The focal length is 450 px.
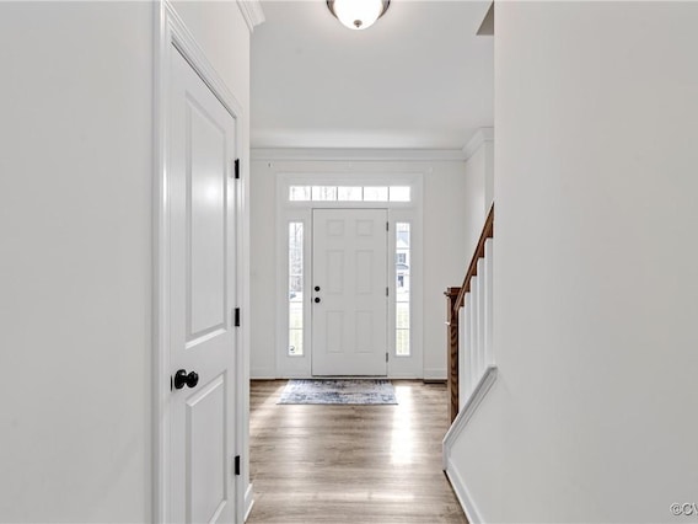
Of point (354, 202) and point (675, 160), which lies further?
point (354, 202)

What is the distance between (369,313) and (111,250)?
4183mm

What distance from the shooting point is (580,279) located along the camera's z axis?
1.14 meters

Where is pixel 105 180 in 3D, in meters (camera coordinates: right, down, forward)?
(-0.55, -0.18, 1.02)

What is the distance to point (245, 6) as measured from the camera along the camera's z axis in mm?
2123

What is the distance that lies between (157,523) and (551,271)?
1333 mm

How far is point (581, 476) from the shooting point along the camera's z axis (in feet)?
3.71

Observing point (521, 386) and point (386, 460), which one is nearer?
point (521, 386)

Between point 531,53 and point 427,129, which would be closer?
point 531,53

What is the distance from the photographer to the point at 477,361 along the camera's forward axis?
2.25 m

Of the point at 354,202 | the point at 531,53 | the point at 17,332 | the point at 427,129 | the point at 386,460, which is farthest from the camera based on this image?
the point at 354,202

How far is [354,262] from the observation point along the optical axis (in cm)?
511

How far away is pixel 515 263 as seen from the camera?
1.61m

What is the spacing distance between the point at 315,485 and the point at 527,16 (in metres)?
2.48

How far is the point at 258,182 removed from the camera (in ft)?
16.6

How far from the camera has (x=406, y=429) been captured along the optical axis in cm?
346

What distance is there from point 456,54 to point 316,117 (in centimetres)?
154

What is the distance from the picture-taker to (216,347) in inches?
71.4

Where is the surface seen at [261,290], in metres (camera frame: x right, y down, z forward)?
(-0.99, 0.33, 5.09)

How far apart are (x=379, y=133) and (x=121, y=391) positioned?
3.78 metres

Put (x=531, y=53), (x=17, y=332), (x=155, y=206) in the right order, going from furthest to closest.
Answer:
(x=531, y=53) > (x=155, y=206) > (x=17, y=332)

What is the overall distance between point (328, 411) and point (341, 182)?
250 cm

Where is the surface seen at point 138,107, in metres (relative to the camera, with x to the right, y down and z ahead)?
(-0.55, -0.40, 1.18)
